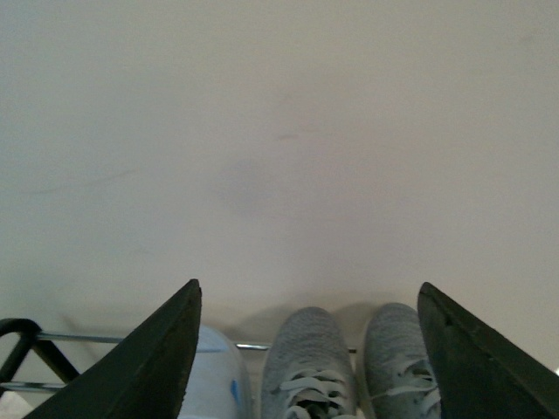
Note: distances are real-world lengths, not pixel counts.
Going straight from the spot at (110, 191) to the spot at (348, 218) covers 22cm.
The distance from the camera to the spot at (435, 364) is 9cm.
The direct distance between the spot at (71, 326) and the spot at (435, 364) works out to 51cm.
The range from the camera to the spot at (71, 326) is 46cm.
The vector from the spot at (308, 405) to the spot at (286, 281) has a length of 15cm.
